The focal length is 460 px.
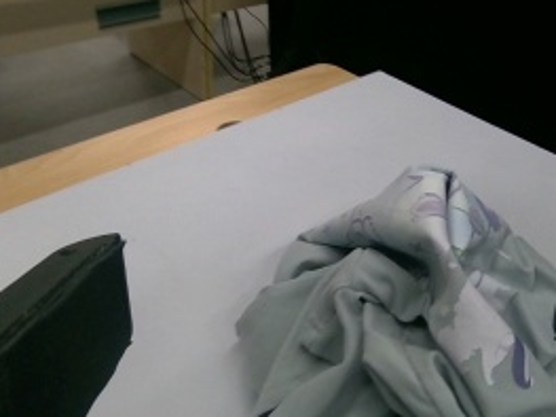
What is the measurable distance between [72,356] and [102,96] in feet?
6.000

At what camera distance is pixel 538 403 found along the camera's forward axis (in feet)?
0.658

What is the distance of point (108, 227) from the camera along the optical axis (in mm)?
391

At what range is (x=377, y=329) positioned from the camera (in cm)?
22.7

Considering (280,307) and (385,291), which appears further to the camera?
(280,307)

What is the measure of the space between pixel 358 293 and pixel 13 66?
2061 millimetres

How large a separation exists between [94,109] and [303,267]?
1563 millimetres

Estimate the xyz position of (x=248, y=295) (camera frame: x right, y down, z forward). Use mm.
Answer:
(-22, 65, 345)

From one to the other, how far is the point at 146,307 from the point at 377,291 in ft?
0.576

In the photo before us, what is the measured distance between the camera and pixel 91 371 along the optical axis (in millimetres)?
76

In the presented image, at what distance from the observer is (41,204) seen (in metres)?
0.406

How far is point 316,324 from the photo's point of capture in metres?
0.255

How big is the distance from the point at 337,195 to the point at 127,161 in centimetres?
22.7

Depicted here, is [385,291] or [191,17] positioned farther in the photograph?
[191,17]

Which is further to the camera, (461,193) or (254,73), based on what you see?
(254,73)

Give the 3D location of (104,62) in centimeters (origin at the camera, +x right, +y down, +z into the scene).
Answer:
(-71.9, -60.7, 195.3)

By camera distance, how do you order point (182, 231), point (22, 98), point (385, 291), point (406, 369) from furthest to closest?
1. point (22, 98)
2. point (182, 231)
3. point (385, 291)
4. point (406, 369)

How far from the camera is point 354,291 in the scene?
0.241m

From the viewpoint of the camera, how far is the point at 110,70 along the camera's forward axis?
74.79 inches

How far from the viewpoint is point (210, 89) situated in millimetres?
1712

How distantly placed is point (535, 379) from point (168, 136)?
1.461 ft

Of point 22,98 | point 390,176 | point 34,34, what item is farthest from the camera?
point 22,98

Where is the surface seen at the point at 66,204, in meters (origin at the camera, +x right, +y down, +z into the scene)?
(-0.185, -0.004, 0.408)
